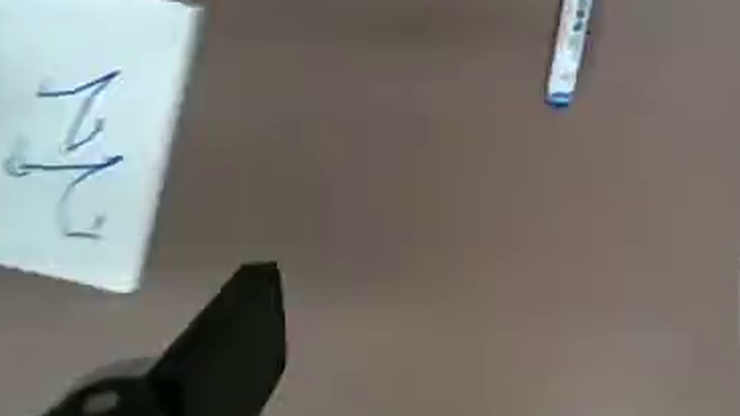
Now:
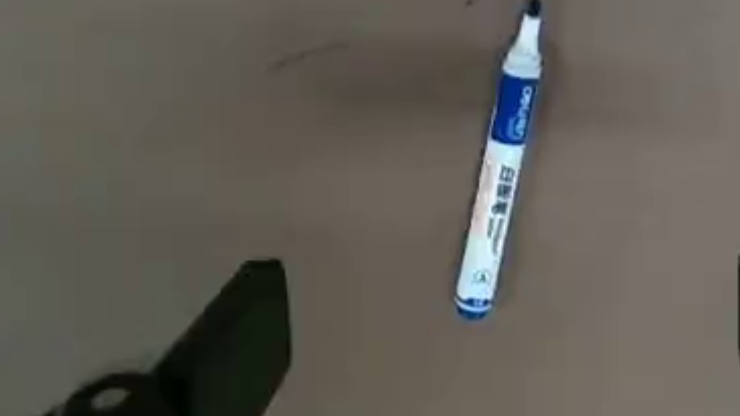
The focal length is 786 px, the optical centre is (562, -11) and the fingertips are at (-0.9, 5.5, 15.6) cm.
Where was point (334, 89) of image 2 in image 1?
out of view
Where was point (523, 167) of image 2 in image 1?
out of view
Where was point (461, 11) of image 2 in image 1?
out of view
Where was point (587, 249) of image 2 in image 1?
[638, 56]
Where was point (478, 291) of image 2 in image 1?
[562, 88]
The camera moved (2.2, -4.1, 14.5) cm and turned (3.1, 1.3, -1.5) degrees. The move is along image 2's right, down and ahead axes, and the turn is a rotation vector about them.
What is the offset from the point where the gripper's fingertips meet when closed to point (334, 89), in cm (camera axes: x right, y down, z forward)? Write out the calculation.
Same point in image 1: out of view, so can't triangulate
Estimated depth ≈ 31.6 cm
Right of the camera = (x − centre x) × depth / focal length = (334 − 562) × 31.6 / 786 = -9.2 cm
Down from the camera = (y − centre y) × depth / focal length = (89 − (-11)) × 31.6 / 786 = 4.0 cm
From the fingertips = (right, down, depth) − fingertips = (-9.2, 4.0, 31.6) − (-0.9, 5.5, 15.6) = (-8.3, -1.5, 16.0) cm
Between the fingers? no
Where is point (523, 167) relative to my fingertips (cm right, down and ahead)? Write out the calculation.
Same point in image 1: out of view, so can't triangulate
Estimated depth ≈ 32.1 cm
Right of the camera = (x − centre x) × depth / focal length = (523 − 562) × 32.1 / 786 = -1.6 cm
Down from the camera = (y − centre y) × depth / focal length = (167 − (-11)) × 32.1 / 786 = 7.3 cm
From the fingertips = (right, down, depth) − fingertips = (-1.6, 7.3, 32.1) − (-0.9, 5.5, 15.6) = (-0.7, 1.8, 16.5) cm
Between the fingers? no
